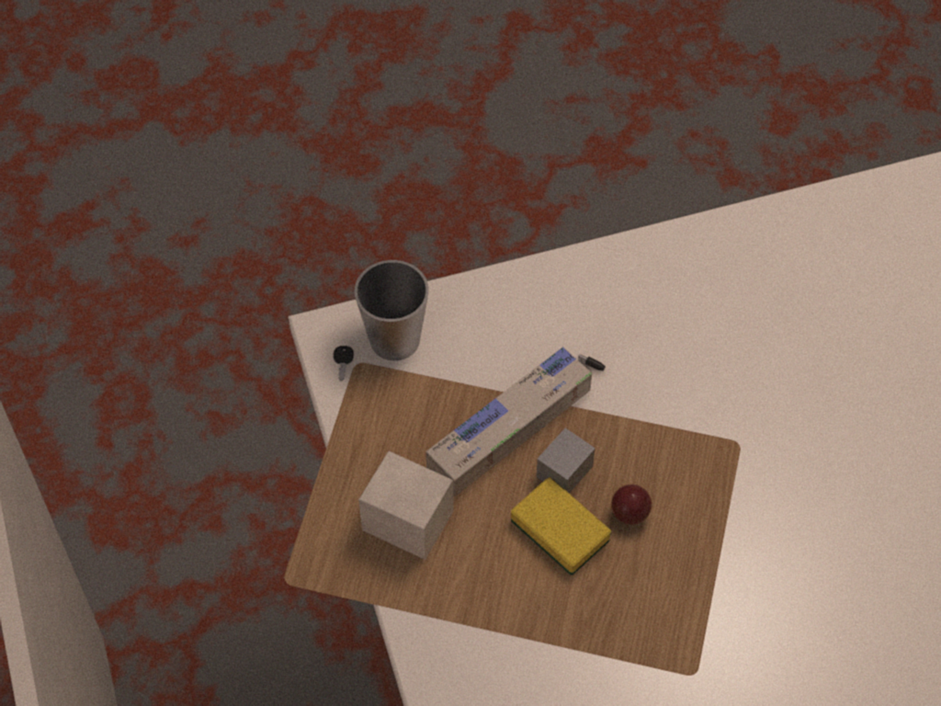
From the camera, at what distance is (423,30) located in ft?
10.586

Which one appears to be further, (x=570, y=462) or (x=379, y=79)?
(x=379, y=79)

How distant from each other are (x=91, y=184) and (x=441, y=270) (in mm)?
618

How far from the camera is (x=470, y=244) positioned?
297.6 centimetres

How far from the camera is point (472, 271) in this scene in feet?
6.847

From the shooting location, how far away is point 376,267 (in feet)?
6.477

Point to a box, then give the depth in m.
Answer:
(406, 505), 1.845 m

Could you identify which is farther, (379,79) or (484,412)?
(379,79)

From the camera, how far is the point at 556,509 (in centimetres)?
189.4

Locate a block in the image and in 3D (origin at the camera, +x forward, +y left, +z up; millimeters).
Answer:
(566,461), at (1907, -101, -114)

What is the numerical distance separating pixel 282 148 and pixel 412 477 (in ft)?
4.390

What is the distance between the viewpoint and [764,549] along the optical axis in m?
1.896

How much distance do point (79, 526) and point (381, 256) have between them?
66.1cm

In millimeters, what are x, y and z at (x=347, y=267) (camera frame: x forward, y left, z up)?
(2951, 201, 141)

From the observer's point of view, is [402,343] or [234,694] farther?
[234,694]

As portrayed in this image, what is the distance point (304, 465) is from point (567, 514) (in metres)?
0.933

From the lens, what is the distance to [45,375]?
284.1 centimetres

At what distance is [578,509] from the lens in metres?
1.894

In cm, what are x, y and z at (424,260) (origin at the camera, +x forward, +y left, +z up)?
(295.8, 7.6, 15.1)
